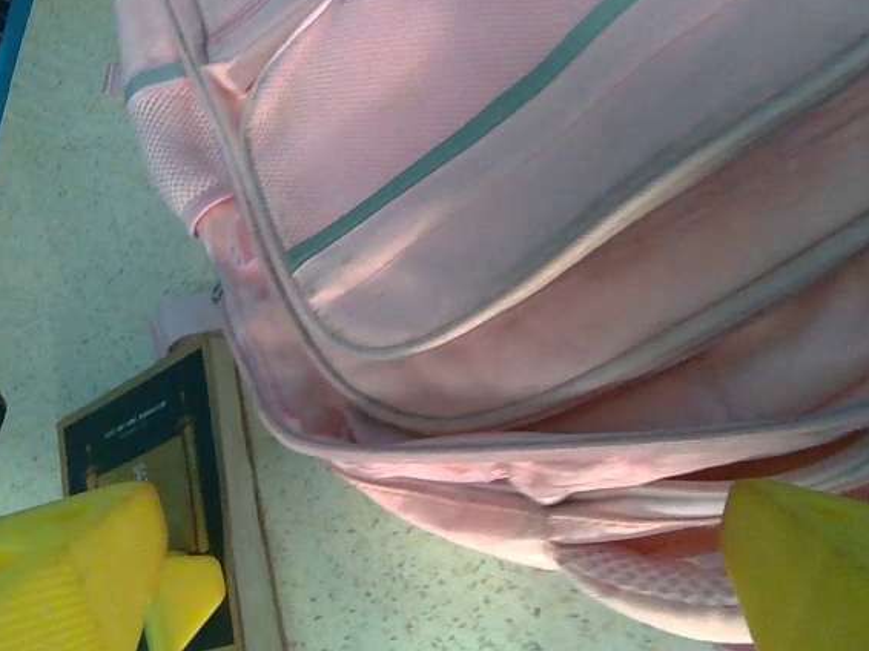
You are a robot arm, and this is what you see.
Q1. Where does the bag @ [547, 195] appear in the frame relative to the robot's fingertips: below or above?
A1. above

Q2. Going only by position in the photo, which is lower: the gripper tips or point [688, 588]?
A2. point [688, 588]

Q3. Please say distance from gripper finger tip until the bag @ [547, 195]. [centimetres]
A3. about 9.6 centimetres

